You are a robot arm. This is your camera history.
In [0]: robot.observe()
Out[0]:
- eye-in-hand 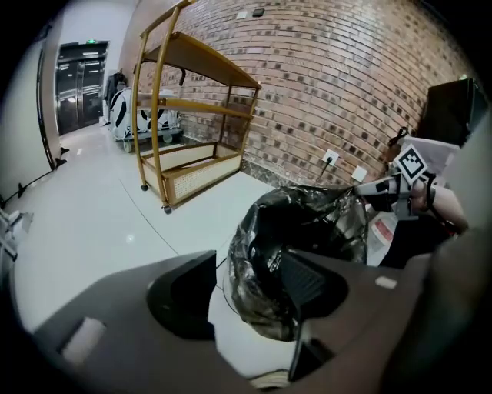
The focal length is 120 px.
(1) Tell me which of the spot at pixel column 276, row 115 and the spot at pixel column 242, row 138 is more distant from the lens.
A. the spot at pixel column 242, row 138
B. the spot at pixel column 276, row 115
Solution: A.
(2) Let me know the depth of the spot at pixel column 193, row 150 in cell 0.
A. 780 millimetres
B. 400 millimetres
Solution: A.
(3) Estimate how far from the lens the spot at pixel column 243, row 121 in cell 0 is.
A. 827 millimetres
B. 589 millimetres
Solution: A.
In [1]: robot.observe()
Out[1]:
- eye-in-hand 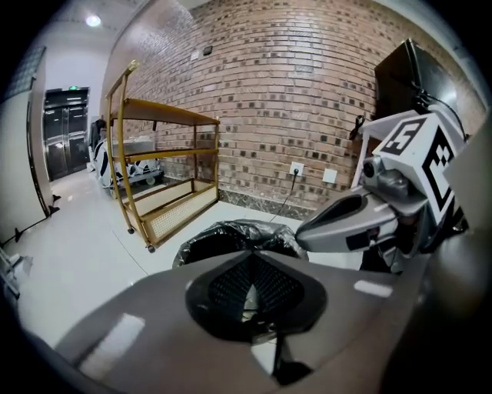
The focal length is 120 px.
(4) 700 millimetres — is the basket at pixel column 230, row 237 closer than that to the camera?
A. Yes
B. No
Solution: A.
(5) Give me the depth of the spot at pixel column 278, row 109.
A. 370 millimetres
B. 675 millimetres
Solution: B.
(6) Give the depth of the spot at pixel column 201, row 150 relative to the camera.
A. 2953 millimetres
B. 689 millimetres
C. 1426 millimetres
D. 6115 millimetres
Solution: B.
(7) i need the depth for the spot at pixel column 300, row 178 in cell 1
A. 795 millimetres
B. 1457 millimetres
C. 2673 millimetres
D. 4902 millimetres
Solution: A.
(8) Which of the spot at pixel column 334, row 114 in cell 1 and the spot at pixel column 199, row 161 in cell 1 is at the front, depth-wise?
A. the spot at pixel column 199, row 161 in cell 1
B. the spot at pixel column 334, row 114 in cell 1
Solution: B.
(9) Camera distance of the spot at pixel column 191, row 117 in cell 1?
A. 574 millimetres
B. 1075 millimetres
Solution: A.
